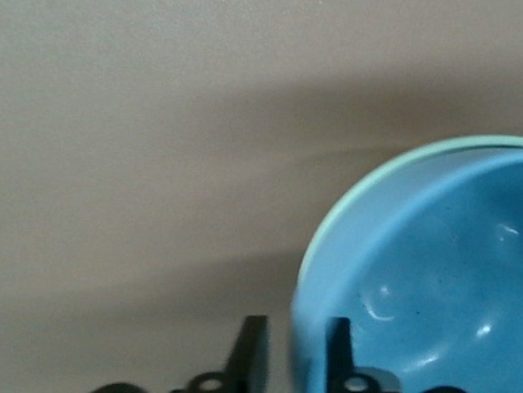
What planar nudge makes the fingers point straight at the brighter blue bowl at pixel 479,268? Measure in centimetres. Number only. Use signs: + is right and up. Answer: 7.5, 1.1
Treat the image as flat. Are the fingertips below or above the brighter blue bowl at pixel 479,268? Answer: below
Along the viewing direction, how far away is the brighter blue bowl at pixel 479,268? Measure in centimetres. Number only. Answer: 21.3
